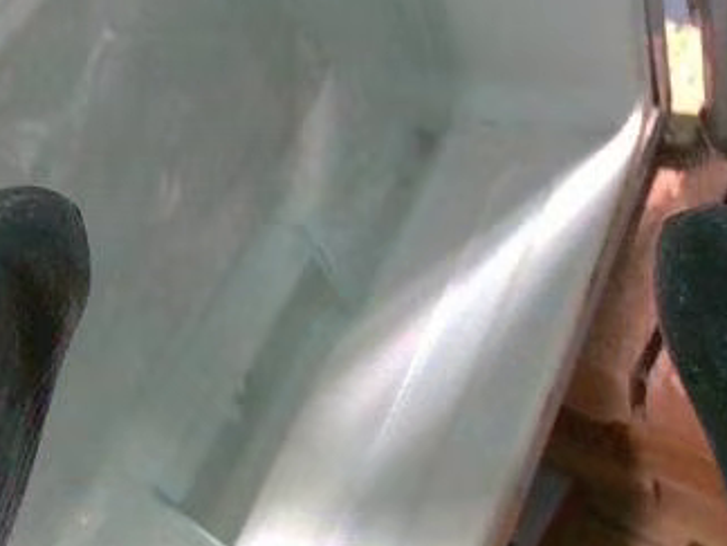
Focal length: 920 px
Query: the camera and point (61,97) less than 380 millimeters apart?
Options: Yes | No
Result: Yes
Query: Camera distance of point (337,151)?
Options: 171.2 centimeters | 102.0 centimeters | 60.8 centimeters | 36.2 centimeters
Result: 36.2 centimeters
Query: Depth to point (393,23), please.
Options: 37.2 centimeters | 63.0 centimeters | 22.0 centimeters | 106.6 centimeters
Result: 37.2 centimeters
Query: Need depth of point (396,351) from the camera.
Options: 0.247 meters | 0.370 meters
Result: 0.370 meters
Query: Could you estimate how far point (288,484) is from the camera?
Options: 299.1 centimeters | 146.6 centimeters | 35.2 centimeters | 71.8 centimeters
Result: 35.2 centimeters
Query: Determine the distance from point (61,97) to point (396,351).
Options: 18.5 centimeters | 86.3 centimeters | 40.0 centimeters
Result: 18.5 centimeters
